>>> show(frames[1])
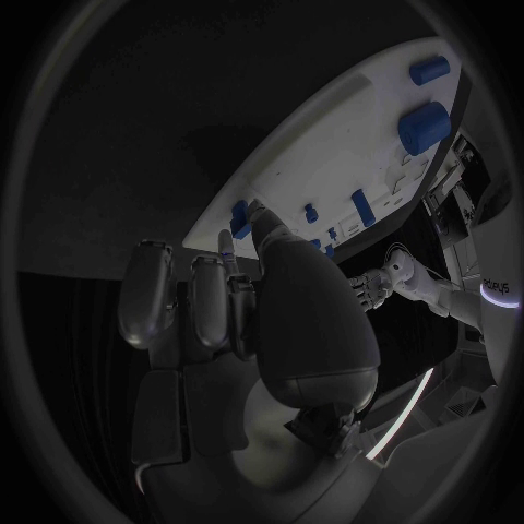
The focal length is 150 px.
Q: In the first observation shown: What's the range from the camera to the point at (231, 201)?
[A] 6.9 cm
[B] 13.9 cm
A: B
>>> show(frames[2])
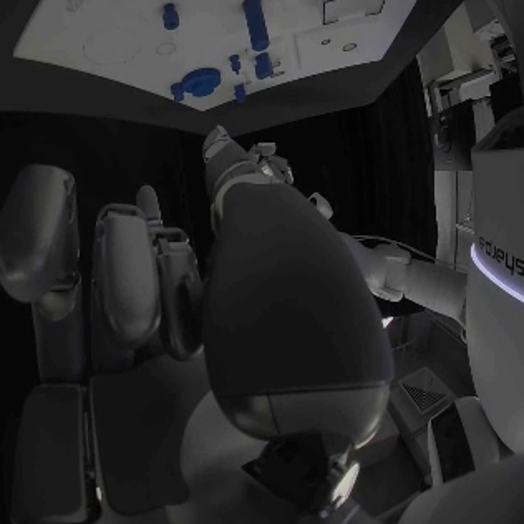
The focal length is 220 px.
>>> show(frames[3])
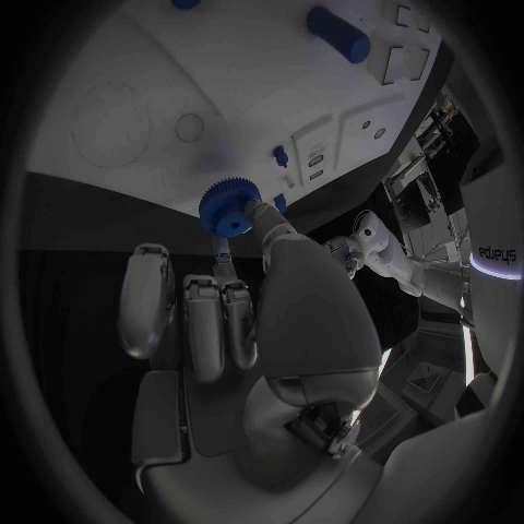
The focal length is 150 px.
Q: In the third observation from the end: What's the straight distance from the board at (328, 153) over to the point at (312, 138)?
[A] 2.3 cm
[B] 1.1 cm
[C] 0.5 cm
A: A
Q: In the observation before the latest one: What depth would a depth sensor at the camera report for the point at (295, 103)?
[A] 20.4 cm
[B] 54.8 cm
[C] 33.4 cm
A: B
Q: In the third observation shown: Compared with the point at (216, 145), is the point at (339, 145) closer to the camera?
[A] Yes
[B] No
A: B
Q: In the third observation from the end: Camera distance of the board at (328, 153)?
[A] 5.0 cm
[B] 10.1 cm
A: B
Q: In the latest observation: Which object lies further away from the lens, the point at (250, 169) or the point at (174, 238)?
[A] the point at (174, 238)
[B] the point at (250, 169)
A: A
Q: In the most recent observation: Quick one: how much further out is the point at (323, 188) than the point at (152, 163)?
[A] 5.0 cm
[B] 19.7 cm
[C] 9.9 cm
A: B
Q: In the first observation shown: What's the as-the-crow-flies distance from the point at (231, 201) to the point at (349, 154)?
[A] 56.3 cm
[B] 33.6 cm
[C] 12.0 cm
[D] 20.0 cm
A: C
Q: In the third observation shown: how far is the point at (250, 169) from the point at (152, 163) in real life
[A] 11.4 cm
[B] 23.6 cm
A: A
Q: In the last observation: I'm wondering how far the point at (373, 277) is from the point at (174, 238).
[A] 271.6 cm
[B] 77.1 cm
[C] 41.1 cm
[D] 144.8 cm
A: D
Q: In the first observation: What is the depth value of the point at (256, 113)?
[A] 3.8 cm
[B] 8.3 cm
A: B
